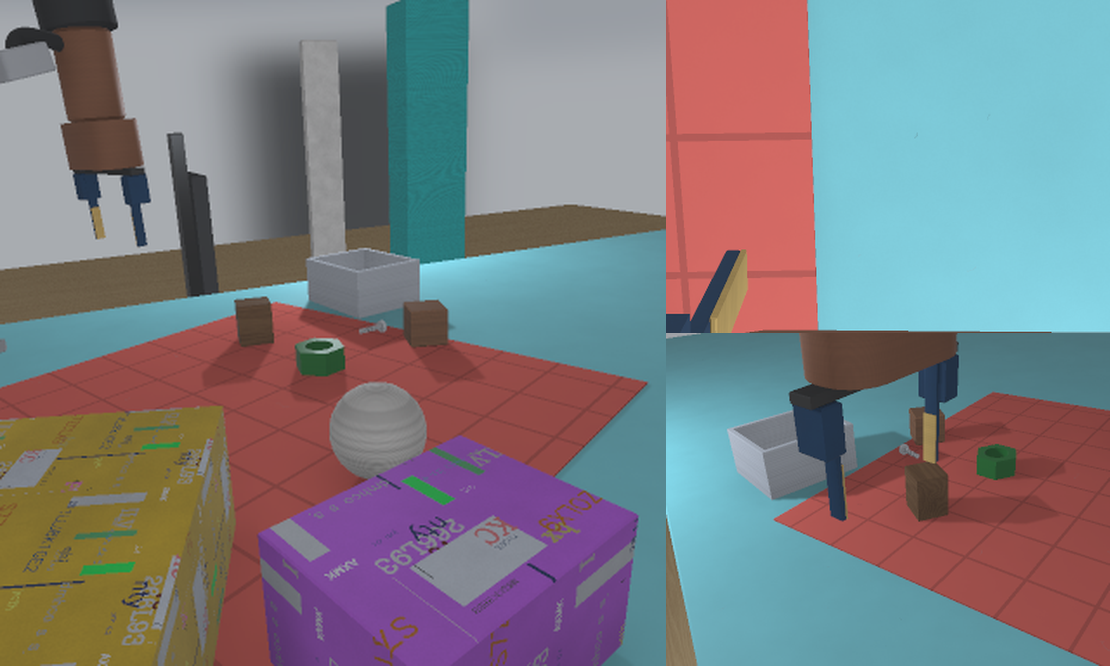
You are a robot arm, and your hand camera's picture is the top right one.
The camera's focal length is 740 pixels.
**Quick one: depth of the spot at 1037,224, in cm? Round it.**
Approximately 27 centimeters.

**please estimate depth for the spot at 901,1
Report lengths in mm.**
Approximately 243 millimeters.

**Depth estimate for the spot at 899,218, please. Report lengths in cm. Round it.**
Approximately 26 centimeters.

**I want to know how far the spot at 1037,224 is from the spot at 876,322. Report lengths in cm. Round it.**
Approximately 7 centimeters.

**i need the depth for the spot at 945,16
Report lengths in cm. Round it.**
Approximately 24 centimeters.

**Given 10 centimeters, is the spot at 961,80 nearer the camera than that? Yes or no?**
No.

